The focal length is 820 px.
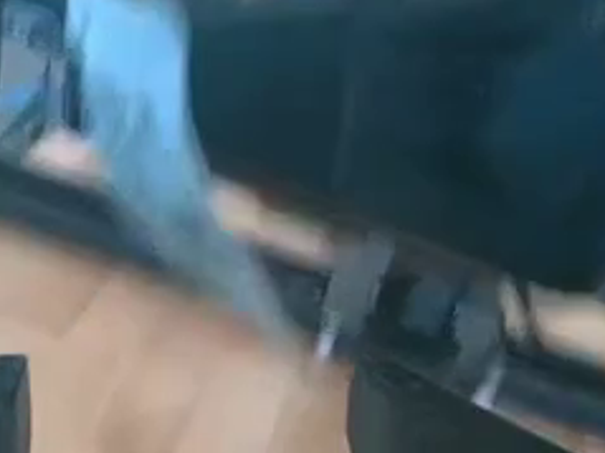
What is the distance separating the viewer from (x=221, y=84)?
0.365 ft

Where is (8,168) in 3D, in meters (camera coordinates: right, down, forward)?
(-0.246, -0.051, 0.661)

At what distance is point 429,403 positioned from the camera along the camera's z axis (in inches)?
3.73

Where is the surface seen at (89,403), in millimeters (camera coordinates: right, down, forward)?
(-124, 104, 464)

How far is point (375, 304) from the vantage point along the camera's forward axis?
2.004ft

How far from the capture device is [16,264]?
22.42 inches

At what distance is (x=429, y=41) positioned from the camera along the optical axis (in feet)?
0.419

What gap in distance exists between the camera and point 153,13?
10.2cm

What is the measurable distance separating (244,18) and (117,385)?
409 mm

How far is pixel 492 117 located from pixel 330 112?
3.0cm

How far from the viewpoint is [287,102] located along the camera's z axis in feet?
0.384

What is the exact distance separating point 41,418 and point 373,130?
371mm

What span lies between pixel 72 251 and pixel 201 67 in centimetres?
52.7

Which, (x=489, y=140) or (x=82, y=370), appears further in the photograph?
(x=82, y=370)

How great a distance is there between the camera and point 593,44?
13.4cm

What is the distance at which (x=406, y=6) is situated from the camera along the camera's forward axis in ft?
0.405

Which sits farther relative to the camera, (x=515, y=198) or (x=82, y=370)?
(x=82, y=370)

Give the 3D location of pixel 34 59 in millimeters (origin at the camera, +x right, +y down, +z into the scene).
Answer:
(-204, -129, 609)
